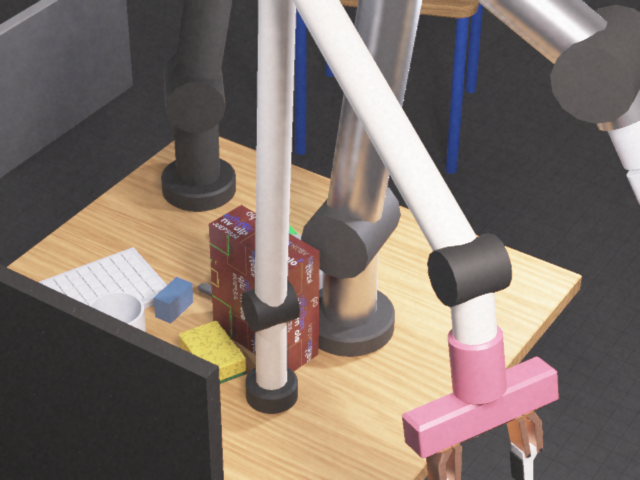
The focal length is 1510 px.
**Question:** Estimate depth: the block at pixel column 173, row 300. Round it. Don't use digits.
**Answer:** two hundred twenty-one centimetres

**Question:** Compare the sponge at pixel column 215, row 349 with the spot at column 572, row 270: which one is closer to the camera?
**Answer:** the sponge at pixel column 215, row 349

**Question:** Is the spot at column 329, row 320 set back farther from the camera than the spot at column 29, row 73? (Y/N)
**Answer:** N

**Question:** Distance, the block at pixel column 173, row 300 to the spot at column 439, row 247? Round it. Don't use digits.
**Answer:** eighty-six centimetres

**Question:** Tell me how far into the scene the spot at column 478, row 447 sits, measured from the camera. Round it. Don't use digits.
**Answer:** two hundred ninety-seven centimetres

